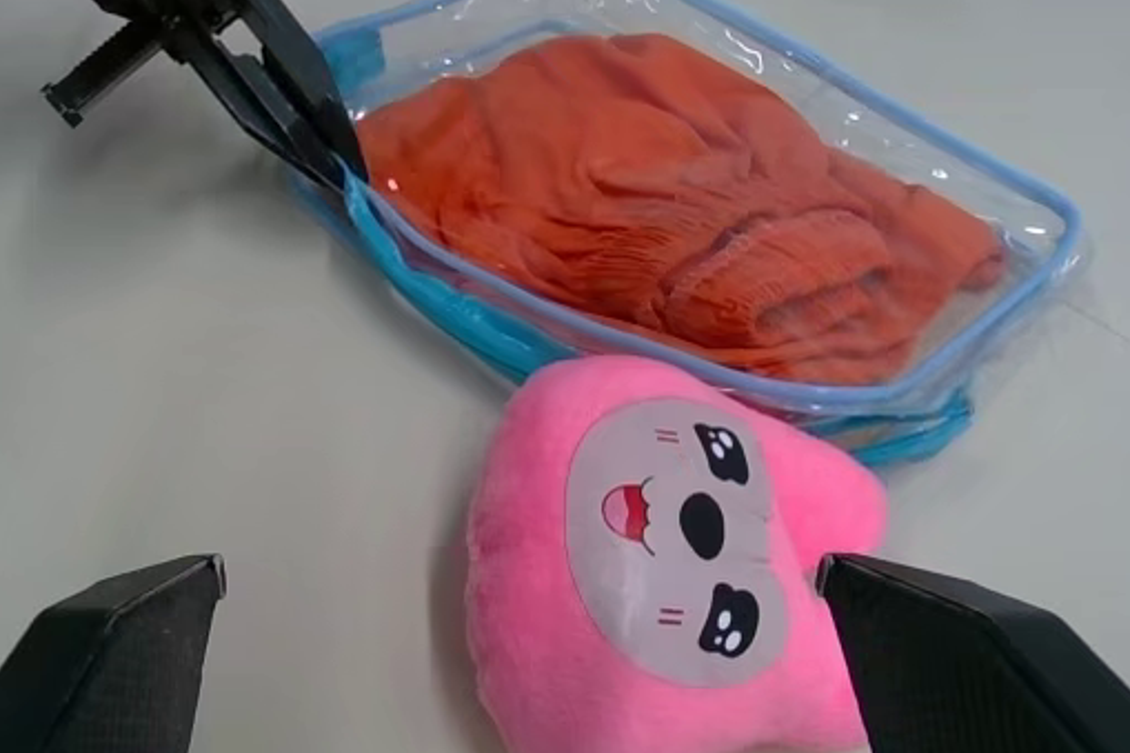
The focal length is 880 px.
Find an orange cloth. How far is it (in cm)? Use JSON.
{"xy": [620, 176], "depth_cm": 31.3}
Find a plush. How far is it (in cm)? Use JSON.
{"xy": [653, 520], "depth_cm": 18.1}
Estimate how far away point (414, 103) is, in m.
0.335
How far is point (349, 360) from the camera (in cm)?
27.9
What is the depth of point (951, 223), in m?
0.307
